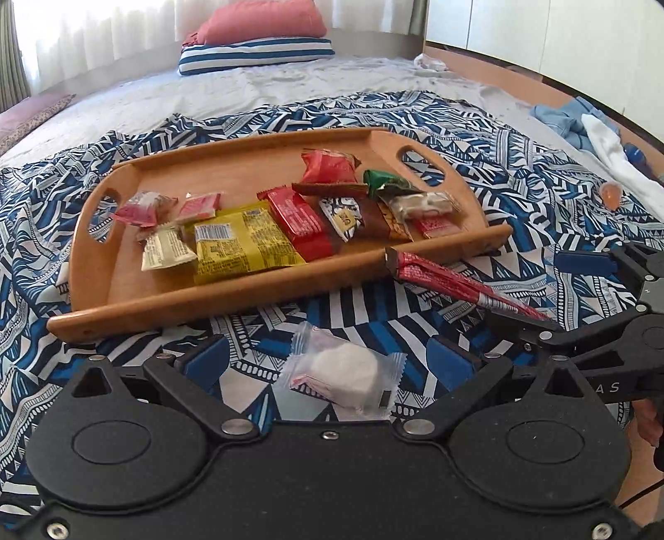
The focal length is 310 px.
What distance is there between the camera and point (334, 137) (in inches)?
15.38

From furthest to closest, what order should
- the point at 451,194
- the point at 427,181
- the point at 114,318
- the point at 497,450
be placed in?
the point at 427,181 → the point at 451,194 → the point at 114,318 → the point at 497,450

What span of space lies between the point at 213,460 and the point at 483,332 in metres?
0.191

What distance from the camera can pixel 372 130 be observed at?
1.319 ft

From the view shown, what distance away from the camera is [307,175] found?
263 mm

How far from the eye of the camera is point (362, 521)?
0.036 metres

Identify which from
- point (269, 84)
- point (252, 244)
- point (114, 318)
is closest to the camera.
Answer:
point (114, 318)

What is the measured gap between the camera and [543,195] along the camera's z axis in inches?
12.54

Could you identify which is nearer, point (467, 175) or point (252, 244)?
point (252, 244)

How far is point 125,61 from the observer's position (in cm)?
103.1

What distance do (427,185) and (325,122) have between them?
236 millimetres

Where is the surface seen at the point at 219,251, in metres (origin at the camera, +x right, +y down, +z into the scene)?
(-0.075, -0.007, 0.200)

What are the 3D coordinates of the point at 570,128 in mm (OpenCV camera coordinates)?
(628, -351, 571)

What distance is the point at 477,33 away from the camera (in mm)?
932

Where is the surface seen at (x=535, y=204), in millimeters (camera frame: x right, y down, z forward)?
(251, -71, 314)

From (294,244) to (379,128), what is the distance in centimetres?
26.9

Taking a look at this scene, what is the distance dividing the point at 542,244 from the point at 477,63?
1.234 m

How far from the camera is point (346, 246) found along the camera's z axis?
0.769 feet

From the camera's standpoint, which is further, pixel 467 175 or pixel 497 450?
pixel 467 175

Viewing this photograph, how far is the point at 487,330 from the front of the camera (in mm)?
192

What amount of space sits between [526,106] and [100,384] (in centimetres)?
115.2

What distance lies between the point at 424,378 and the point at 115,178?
1.133ft

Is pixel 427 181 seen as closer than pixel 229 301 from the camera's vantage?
No
